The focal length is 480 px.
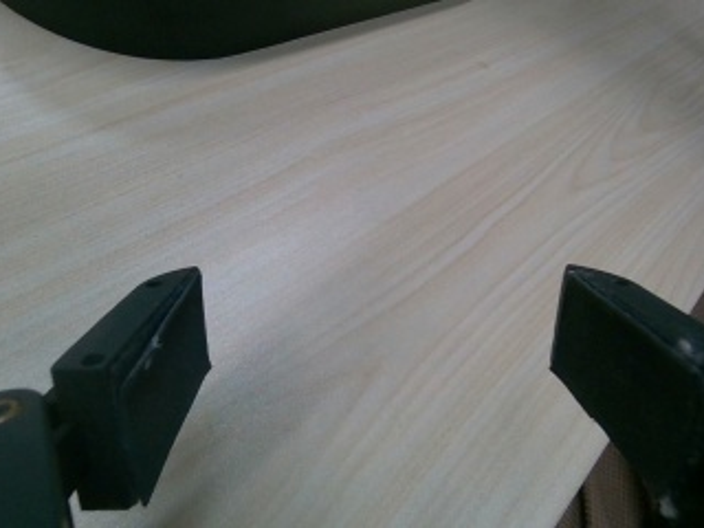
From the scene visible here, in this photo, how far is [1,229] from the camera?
134mm

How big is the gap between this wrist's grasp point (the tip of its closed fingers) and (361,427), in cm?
4.9

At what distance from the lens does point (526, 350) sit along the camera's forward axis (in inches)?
6.80

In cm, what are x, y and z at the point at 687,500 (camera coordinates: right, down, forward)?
(4.8, 3.4, 7.0)

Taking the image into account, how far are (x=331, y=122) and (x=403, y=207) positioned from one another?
0.048 metres

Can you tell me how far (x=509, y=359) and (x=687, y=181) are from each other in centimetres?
17.3

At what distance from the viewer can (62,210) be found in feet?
0.470

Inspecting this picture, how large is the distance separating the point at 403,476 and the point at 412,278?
6.6cm

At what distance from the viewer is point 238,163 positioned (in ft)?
0.567

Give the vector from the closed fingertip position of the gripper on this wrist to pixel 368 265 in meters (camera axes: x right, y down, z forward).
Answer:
(0.000, -0.007, 0.055)

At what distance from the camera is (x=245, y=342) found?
0.465 feet

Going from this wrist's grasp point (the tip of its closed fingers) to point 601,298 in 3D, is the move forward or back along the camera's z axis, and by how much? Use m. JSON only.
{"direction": "back", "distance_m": 0.029}

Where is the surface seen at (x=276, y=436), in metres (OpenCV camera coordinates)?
(-0.021, 0.048, 0.132)

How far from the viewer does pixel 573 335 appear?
0.094 metres

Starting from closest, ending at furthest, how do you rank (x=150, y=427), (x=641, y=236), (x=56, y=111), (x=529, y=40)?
1. (x=150, y=427)
2. (x=56, y=111)
3. (x=641, y=236)
4. (x=529, y=40)

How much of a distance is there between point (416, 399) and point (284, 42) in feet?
0.533

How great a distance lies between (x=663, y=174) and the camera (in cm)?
25.5

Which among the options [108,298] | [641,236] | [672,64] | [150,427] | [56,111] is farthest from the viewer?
[672,64]

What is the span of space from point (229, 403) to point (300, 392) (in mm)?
20

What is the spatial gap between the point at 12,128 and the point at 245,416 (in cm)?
12.0

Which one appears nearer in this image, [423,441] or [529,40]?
[423,441]

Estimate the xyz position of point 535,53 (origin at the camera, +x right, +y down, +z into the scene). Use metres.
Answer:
(0.105, -0.120, 0.276)

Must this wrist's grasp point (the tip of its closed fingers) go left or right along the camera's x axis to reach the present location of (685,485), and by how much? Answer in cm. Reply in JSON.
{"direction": "right", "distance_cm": 4.2}

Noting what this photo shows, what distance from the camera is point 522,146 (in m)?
0.230

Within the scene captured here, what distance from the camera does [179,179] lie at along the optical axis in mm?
162

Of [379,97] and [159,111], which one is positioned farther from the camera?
[379,97]

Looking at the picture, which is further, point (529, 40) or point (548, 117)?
point (529, 40)
